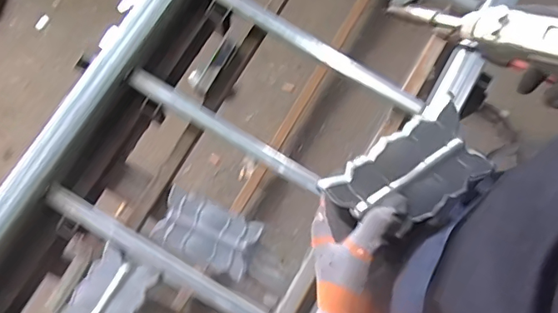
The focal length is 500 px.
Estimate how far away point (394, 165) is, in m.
0.426
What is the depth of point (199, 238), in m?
0.644
